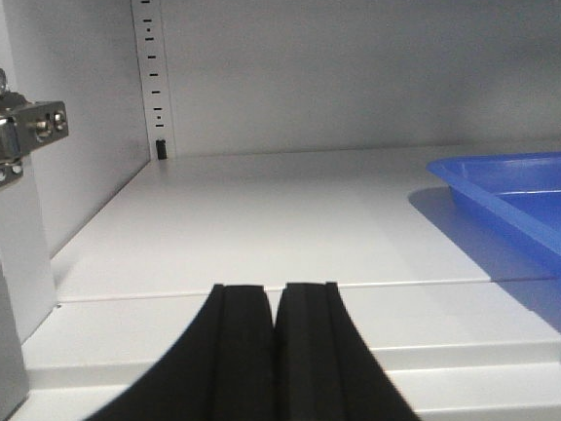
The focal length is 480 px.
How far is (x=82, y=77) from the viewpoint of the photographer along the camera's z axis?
14.44 inches

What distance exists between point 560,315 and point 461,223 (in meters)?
0.115

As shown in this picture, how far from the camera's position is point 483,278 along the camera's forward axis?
251 millimetres

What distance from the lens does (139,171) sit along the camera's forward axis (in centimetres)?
51.8

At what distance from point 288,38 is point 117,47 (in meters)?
0.191

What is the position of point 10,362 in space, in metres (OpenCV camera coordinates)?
(-0.105, 0.059, 0.189)

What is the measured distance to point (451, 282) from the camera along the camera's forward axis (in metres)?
0.246

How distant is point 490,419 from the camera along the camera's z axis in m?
0.175

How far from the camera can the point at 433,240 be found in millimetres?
298

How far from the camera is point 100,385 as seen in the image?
192mm

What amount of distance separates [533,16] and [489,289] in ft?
1.471

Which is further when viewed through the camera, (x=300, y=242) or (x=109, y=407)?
(x=300, y=242)

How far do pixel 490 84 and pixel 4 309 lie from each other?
55.4 centimetres

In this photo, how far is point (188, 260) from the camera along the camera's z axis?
286mm

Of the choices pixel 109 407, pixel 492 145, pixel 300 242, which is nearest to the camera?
pixel 109 407

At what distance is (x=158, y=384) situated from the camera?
76 mm

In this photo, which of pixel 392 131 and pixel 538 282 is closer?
pixel 538 282

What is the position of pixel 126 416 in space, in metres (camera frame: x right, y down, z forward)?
(-0.022, 0.029, 0.068)

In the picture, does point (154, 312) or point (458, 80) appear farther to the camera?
point (458, 80)

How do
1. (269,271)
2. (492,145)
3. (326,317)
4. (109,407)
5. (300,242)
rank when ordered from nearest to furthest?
(109,407) < (326,317) < (269,271) < (300,242) < (492,145)

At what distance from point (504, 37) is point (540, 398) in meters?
0.493

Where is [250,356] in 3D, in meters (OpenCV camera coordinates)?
(-0.005, 0.026, 0.088)

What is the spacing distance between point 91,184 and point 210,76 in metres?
0.240
